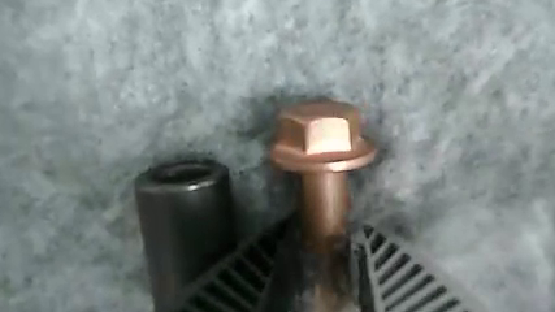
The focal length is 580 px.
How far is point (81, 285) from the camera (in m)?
0.128
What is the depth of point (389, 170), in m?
0.115
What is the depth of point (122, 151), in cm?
11.9
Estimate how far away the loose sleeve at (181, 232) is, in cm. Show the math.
Actual size ~ 1.7 cm
Opposite edges: (142, 240), (236, 223)
Size in the image = sqrt((236 - 142)**2 + (240 - 223)**2) = 96 px
Depth = focal length * actual size / size in the image = 580 * 1.7 / 96 = 10.3 cm
